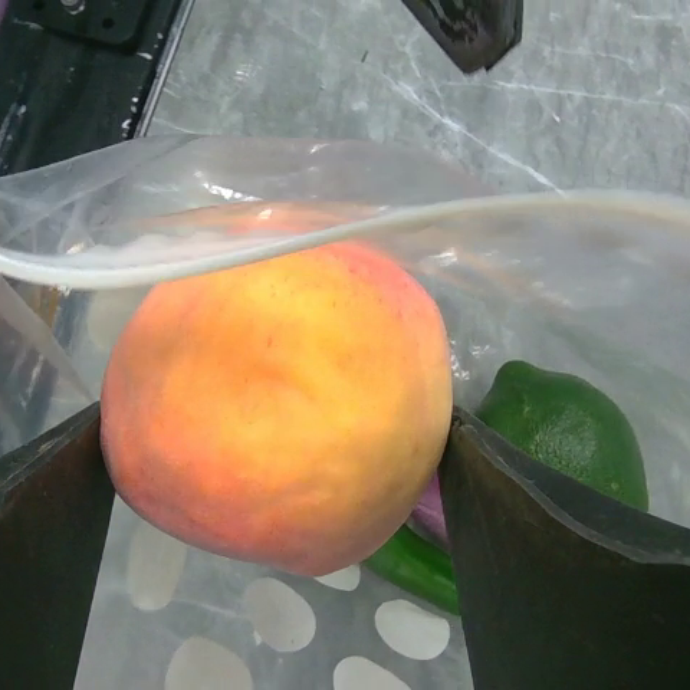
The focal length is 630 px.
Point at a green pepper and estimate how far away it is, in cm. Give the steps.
Position in the image: (410, 561)
Edges: (408, 592), (438, 547)
Size in the image = √((438 − 408)² + (592 − 547)²) = 54 px
Actual size ≈ 2.2 cm
Distance = focal length × actual size ÷ size in the image = 630 × 2.2 ÷ 54 = 25.7 cm
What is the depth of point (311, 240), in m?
0.12
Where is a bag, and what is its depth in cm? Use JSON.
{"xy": [638, 291], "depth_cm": 30.3}
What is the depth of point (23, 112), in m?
0.33
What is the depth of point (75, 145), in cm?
32.6
